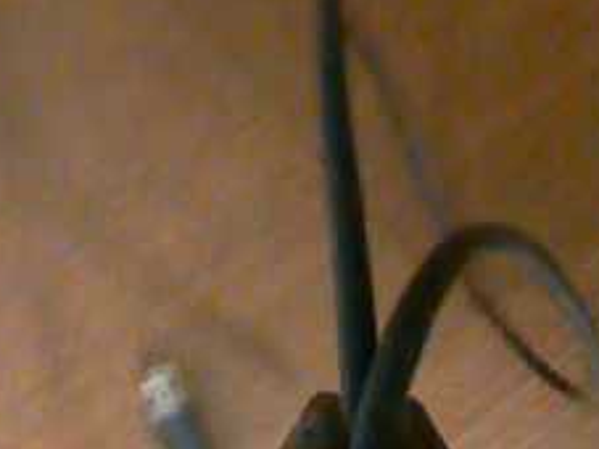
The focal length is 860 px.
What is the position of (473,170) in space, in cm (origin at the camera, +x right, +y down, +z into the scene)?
(6.0, -1.9, 28.7)

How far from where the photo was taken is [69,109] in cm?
30.0

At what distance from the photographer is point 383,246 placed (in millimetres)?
286

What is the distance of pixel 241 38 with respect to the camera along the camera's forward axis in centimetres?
30.0

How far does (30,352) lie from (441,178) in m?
0.145

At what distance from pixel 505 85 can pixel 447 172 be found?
0.123 ft

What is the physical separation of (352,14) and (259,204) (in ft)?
0.246

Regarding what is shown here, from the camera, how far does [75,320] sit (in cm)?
28.9

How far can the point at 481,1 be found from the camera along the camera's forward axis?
29.6cm

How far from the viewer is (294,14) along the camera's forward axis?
300 millimetres

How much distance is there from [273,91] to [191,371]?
0.316ft

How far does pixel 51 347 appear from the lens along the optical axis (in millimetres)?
288

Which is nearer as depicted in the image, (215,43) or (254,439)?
(254,439)

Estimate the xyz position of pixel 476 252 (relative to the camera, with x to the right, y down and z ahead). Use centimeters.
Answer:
(5.9, 0.9, 28.2)

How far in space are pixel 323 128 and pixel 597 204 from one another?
0.096 m

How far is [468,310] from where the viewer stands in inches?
11.02

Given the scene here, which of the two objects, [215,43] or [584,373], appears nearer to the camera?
[584,373]

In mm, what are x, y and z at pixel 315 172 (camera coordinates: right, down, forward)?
(6, -18, 291)

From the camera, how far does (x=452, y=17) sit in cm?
29.6

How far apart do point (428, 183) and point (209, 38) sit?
92 mm
